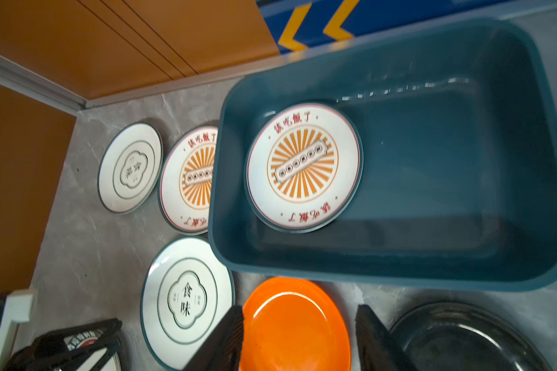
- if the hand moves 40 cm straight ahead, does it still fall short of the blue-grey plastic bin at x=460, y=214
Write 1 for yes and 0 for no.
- 0
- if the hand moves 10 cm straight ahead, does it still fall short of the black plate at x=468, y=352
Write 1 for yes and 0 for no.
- 0
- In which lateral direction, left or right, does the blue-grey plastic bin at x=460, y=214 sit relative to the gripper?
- Right
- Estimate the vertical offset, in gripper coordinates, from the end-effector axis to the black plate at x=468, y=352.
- Down by 15.0 cm
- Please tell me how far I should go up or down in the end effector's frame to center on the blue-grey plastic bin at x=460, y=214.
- Down by 5.0 cm
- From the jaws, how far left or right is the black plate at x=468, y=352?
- Right by 17.3 cm
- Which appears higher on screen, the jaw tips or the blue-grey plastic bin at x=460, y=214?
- The blue-grey plastic bin at x=460, y=214
